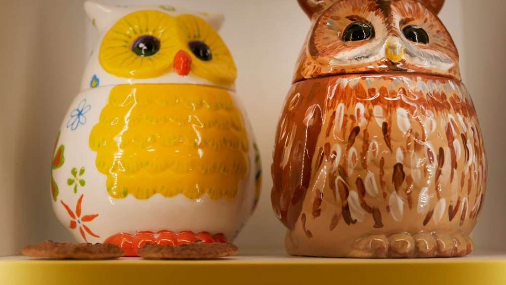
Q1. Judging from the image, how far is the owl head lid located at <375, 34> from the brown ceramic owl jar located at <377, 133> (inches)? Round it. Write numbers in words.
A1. four inches

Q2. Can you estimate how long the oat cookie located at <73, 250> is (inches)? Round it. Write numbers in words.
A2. three inches

